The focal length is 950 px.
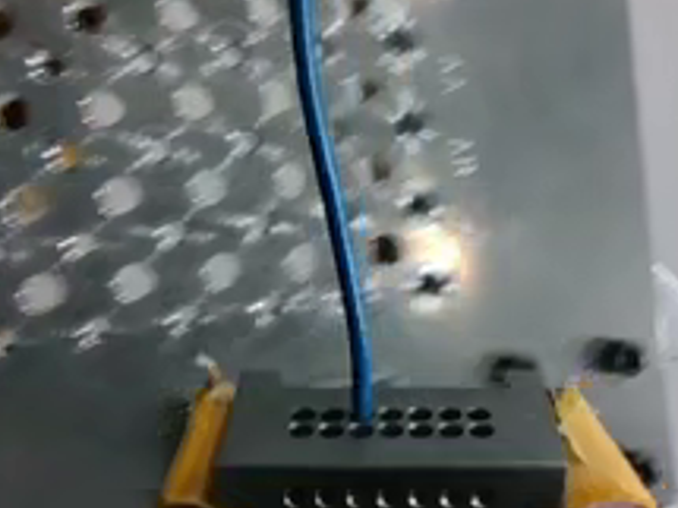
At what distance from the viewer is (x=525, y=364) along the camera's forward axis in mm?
239

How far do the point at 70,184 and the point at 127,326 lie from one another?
0.03 metres

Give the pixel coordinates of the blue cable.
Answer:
[326, 149]

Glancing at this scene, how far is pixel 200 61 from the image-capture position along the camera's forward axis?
22.0 cm

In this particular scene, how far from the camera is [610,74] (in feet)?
0.79

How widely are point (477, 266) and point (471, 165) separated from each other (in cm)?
2.5

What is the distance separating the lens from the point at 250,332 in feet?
0.73

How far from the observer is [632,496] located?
0.366 feet

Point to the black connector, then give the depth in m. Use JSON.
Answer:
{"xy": [389, 437], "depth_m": 0.115}

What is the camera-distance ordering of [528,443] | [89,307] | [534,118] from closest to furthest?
1. [528,443]
2. [89,307]
3. [534,118]

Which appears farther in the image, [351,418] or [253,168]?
[253,168]

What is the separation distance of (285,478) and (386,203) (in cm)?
12.7

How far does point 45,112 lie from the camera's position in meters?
0.21

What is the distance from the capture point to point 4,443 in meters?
0.21

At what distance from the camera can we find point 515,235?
0.780ft

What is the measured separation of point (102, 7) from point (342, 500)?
0.470 feet

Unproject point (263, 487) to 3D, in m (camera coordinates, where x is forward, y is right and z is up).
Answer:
(0.111, -0.009, -0.027)

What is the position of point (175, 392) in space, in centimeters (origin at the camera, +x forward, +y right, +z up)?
(22.1, -3.8, -3.2)

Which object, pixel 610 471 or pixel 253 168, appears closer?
pixel 610 471
